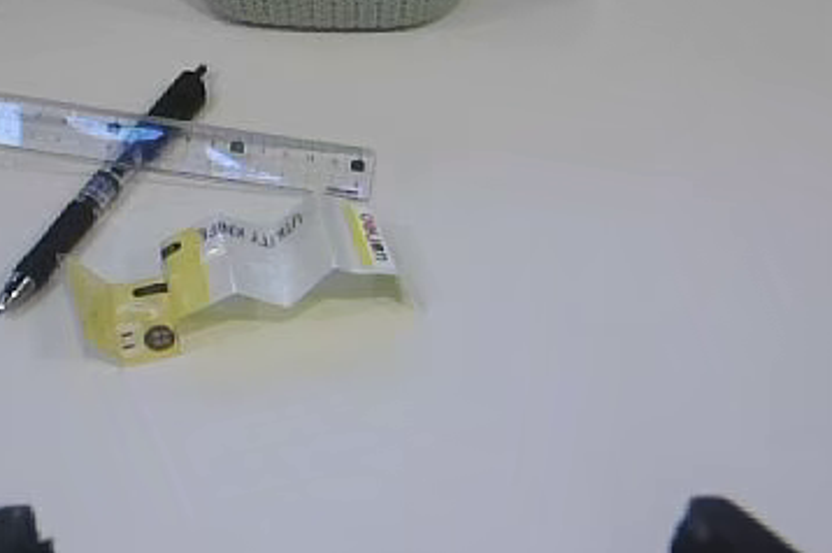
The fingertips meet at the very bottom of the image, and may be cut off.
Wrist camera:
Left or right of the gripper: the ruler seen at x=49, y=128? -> Left
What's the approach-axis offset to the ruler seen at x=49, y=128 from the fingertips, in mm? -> ~357 mm
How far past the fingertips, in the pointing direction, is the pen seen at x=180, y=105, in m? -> ~0.370 m
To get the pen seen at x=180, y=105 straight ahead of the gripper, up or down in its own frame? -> Down
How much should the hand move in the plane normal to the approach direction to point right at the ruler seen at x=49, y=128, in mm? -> Left: 117 mm, down: 58 mm
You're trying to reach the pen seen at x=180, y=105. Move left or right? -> Left
